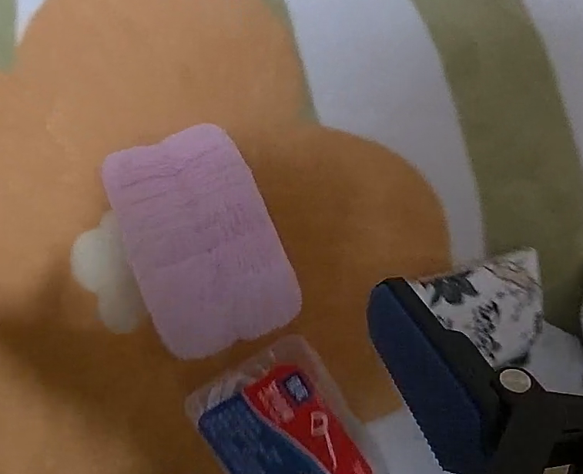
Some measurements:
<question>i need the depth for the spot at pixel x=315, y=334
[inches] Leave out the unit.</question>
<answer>7.7</answer>
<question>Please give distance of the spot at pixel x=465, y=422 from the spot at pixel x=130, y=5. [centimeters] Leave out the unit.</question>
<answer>20.2</answer>
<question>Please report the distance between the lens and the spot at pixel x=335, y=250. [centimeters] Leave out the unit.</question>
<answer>19.4</answer>
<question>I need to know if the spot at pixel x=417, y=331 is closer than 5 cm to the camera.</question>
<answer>no</answer>
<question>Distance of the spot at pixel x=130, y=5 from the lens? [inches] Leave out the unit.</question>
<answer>7.3</answer>
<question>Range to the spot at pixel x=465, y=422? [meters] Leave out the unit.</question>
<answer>0.083</answer>
